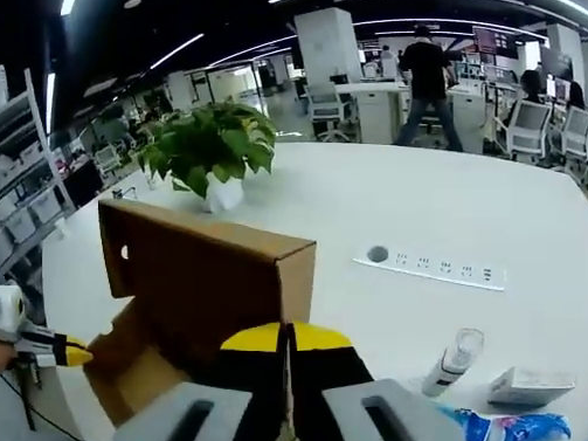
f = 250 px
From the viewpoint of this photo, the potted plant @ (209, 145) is 21 inches away.
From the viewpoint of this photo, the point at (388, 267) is 16 inches away.
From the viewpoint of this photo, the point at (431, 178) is 24 inches away.
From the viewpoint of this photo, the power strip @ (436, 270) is 14 inches away.
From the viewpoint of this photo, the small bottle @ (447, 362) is 7 inches away.
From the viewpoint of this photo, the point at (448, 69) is 70 inches away.
